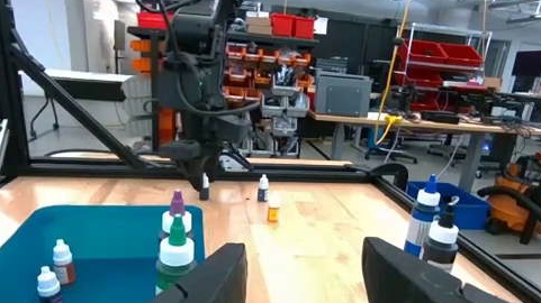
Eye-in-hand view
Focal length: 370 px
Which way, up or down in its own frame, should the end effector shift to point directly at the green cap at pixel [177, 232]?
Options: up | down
down
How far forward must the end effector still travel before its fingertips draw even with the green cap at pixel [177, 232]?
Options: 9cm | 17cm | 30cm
17cm
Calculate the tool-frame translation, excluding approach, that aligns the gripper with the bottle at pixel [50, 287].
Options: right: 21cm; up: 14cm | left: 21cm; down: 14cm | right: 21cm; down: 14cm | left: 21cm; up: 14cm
left: 21cm; down: 14cm
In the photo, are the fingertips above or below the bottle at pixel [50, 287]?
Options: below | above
above
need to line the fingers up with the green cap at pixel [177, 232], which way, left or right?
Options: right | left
left
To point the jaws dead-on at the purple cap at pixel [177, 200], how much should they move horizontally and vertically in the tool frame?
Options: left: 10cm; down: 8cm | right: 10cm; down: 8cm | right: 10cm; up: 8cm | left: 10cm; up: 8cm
left: 10cm; down: 8cm
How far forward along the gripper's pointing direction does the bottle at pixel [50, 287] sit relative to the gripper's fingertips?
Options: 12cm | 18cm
18cm
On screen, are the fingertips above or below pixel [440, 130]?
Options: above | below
below
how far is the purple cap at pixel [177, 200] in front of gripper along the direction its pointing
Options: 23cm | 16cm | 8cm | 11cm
23cm
